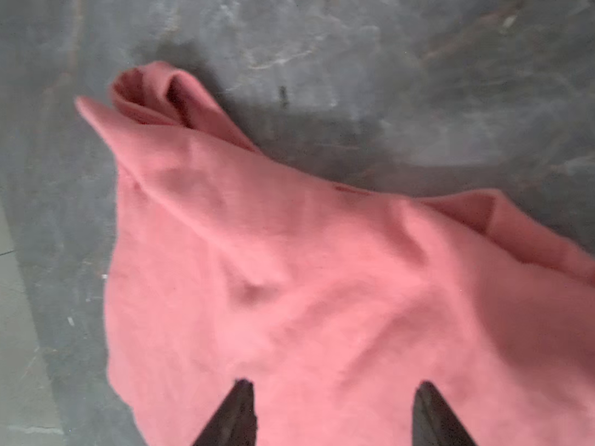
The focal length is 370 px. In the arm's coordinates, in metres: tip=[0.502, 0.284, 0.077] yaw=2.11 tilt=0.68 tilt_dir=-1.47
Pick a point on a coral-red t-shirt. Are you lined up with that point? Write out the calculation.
Coral-red t-shirt: pixel (344, 284)
Spot straight below the gripper: (401, 322)
Gap right in the picture: about -0.022 m
Gap up in the picture: about 0.008 m
Picture right, in the arm's axes = (cos(yaw), sin(yaw)) = (cos(2.11), sin(2.11)) = (-0.513, 0.858)
Picture up, in the arm's axes = (-sin(yaw), cos(yaw)) = (-0.858, -0.513)
Move = gap right * picture right + gap up * picture up = -0.022 * (-0.513, 0.858) + 0.008 * (-0.858, -0.513) = (0.004, -0.023) m
New position = tip + move = (0.502, 0.284) + (0.004, -0.023) = (0.506, 0.261) m
Distance to move = sqrt(0.004^2 + (-0.023)^2) = 0.023 m
Lined up (within 0.02 m)? 0.023 >= 0.02, so no
